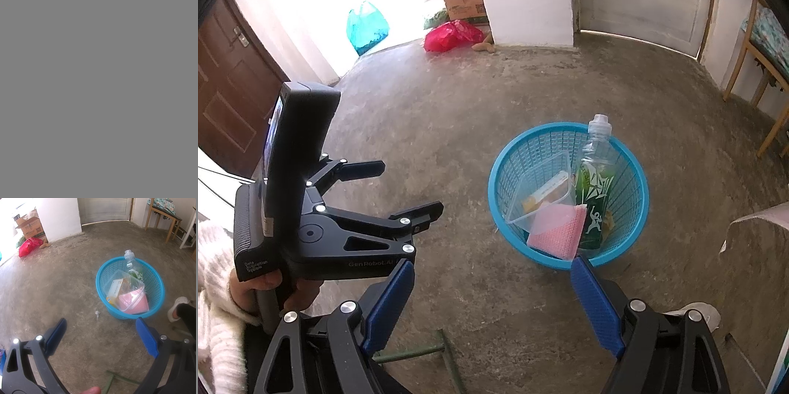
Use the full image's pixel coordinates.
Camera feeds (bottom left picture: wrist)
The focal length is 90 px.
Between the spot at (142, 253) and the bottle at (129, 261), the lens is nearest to the bottle at (129, 261).
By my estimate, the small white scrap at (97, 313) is 19 inches from the camera.
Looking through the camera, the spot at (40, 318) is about 18 inches away.
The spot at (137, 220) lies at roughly 36 inches from the camera.
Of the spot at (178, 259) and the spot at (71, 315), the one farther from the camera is the spot at (178, 259).
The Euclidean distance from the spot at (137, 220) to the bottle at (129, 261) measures 49 inches.
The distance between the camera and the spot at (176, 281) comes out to 21 inches.
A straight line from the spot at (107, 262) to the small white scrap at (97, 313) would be 10 inches long.
